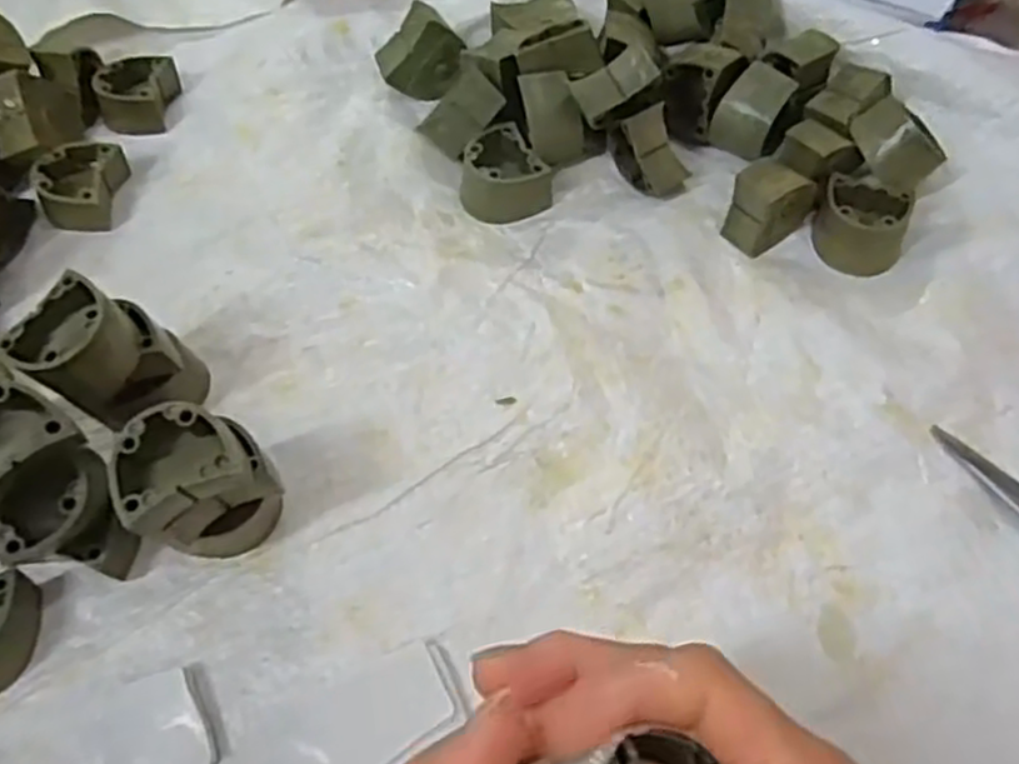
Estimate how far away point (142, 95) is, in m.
0.52
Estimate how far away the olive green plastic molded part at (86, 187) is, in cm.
49.1
